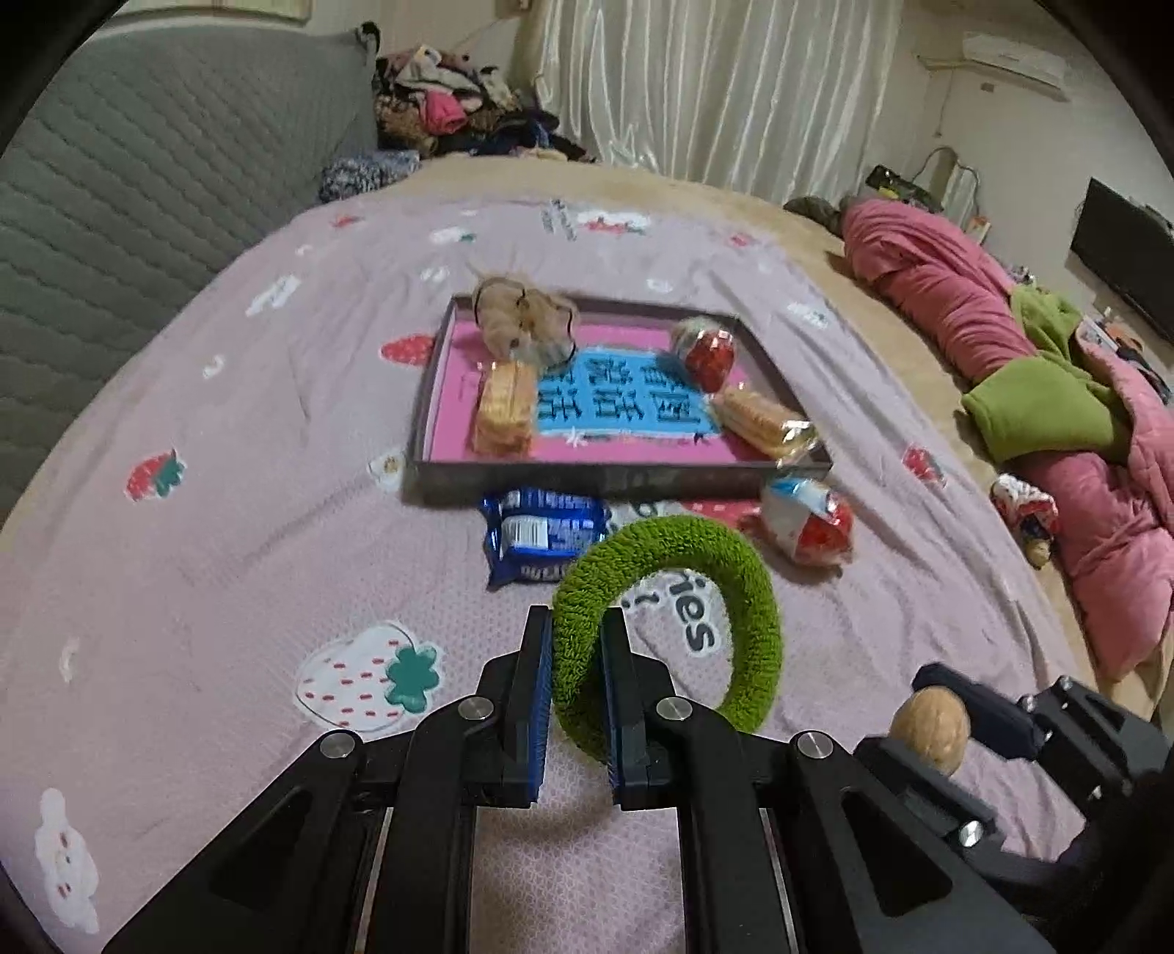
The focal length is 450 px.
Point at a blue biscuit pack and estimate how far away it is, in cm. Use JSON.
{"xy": [540, 531], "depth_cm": 25.2}
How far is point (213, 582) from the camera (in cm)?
20.2
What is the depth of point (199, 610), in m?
0.19
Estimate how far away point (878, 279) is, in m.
0.73
